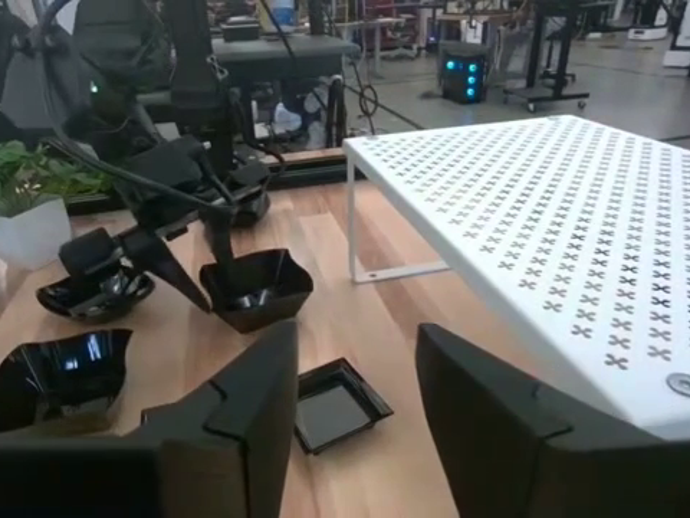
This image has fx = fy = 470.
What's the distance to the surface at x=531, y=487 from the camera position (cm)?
Approx. 6.2 cm.
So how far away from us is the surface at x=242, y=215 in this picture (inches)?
Approx. 22.8 in.
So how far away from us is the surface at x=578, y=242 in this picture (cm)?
Approx. 22.6 cm.
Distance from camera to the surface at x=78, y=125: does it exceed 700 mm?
No.
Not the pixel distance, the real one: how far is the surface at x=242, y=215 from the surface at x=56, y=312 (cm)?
Approx. 24.5 cm.
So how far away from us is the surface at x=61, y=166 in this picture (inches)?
Approx. 19.7 in.
